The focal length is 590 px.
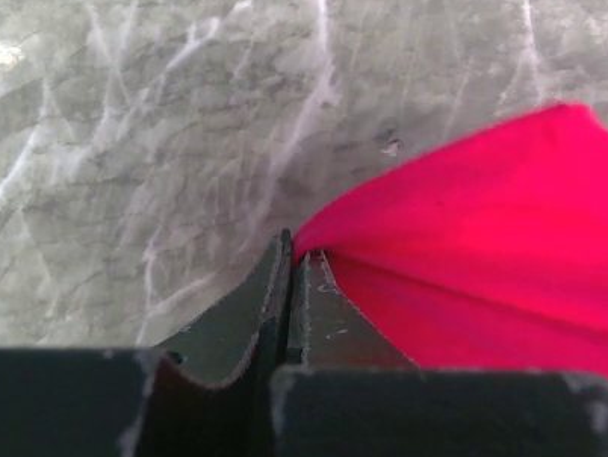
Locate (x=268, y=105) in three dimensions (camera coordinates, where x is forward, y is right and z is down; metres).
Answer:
(0.233, -0.014, -0.049)

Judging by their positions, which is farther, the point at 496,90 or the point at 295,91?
the point at 496,90

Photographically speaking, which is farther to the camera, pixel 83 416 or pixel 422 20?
pixel 422 20

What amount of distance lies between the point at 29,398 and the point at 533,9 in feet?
0.968

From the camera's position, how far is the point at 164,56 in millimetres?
213

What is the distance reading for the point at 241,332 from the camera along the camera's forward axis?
0.290ft

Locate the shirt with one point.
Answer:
(551, 238)

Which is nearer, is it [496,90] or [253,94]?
[253,94]

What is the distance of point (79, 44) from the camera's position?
0.201 m

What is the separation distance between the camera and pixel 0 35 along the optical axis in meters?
0.192

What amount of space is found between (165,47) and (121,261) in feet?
0.264

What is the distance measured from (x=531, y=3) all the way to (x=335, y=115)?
0.118 metres

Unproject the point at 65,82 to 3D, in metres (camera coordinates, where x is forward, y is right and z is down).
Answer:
(0.202, -0.082, -0.050)

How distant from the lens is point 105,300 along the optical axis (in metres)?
0.224

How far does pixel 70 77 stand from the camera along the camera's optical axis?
0.203 m

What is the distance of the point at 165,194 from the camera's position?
0.225 meters

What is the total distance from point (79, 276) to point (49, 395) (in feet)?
0.647

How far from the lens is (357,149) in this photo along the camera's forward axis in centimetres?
25.3
